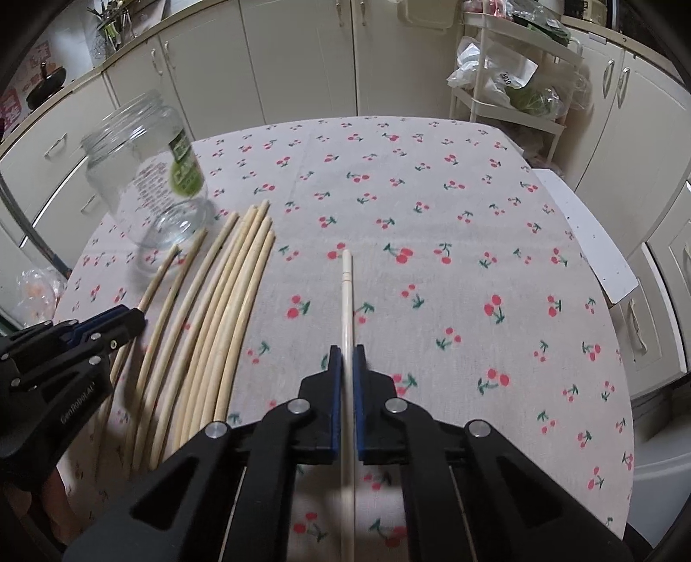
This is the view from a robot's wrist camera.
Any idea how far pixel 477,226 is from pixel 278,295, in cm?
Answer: 14.4
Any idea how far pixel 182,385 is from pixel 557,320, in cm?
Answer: 22.9
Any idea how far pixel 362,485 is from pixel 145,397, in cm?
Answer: 13.6
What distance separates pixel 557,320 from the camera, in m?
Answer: 0.127
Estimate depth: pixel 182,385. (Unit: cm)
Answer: 12.5
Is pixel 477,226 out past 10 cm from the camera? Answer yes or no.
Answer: yes
